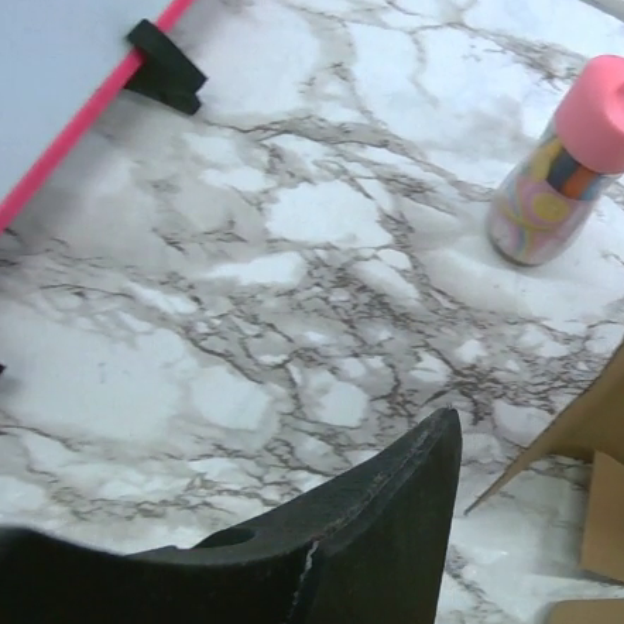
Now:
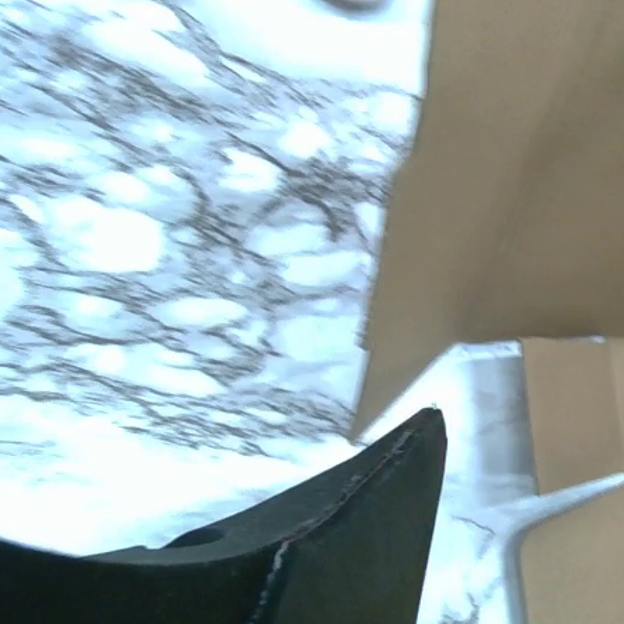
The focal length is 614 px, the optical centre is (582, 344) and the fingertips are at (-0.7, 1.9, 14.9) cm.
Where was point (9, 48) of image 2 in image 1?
[311, 272]
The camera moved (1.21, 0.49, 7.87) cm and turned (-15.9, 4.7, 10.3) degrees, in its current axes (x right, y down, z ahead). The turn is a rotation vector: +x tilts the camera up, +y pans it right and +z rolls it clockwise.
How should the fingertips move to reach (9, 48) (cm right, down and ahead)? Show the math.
Same point in image 1: (311, 272)
Lens distortion: small
With the camera's turn undone = (311, 272) rotated by (15.9, -4.7, -10.3) degrees = (202, 144)
Disparity in x = 202 - 9 = 193 px
Pixels from centre = 202 - 582 = -380 px
Depth = (focal length · move right - pixels from centre · move ahead) / disparity = (614 · 1.21 - (-380) · 7.87) / 193 = (742.94 - (-2990.6)) / 193 = 3733.54 / 193 = 19.3 cm
Right of the camera ≈ -18.2 cm
Down from the camera ≈ -9.4 cm
From the fingertips = (right, down, depth) - fingertips = (-18.2, -9.4, 19.3) - (-0.7, 1.9, 14.9) = (-17.5, -11.3, 4.4) cm
Between the fingers? no
